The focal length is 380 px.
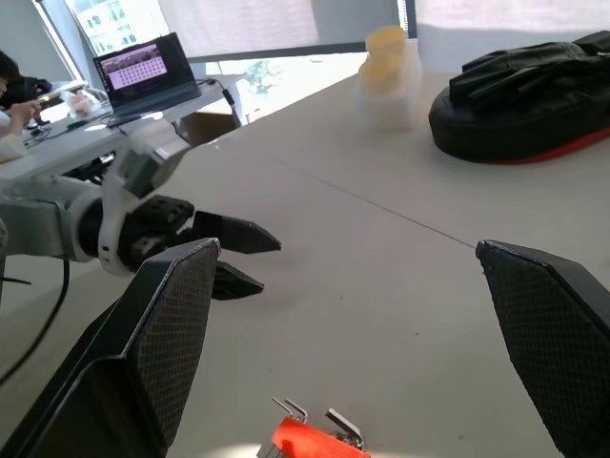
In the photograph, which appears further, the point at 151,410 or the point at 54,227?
the point at 54,227

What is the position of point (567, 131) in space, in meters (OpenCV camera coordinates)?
(0.268, -0.099, 0.376)

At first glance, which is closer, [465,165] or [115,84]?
[465,165]

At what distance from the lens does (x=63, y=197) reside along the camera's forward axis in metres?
0.30

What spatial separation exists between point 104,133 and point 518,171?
1.27m

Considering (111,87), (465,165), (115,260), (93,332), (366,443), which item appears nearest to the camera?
(93,332)

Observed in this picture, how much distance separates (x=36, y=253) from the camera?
300 mm

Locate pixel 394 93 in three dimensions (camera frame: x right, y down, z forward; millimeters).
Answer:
(132, -192, 530)

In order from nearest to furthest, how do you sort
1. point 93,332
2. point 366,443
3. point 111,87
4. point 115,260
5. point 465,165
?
point 93,332 → point 366,443 → point 115,260 → point 465,165 → point 111,87

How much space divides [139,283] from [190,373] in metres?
0.02

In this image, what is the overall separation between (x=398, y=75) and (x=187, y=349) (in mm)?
558

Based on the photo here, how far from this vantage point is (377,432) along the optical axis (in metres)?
0.21

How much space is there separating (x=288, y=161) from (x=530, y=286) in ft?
1.60

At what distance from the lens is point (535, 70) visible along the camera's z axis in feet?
1.23

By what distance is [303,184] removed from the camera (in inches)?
18.87

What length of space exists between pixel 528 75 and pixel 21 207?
47.5 cm

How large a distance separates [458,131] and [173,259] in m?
0.39

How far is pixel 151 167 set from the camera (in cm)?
25.4

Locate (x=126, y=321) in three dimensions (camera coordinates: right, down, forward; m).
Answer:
(-0.029, 0.015, 0.062)

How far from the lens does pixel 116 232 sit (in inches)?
10.94

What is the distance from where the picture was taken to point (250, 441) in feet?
0.75

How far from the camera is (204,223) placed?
31.4 cm

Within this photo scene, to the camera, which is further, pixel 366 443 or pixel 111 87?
pixel 111 87
